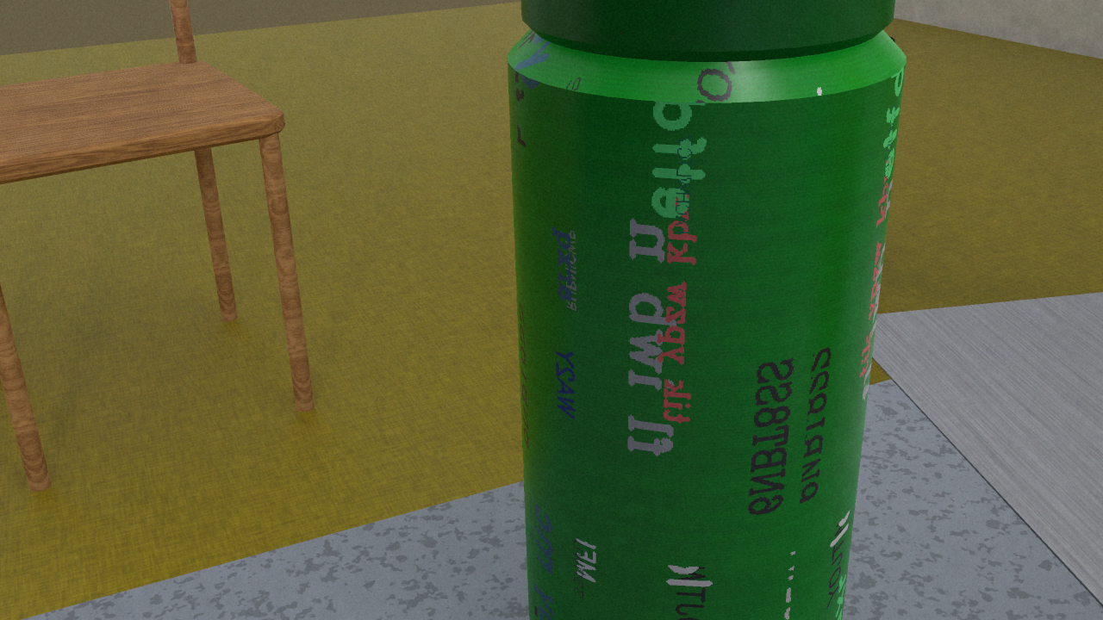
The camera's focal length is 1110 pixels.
I'm trying to tell which is farther from the camera, pixel column 469, row 476 or pixel column 687, row 142.
pixel column 469, row 476
Which of pixel column 620, row 315 and pixel column 424, row 202 is at the front, depth-wise?
pixel column 620, row 315
Is pixel column 512, row 343 more in the foreground than pixel column 510, row 236? True or false?
true
Find the depth of pixel column 219, row 356. In feet, please. Digits only.
6.1
Tell me how far it is between pixel column 219, row 356 and pixel column 424, row 202. In feet, please. Digits only.
2.6
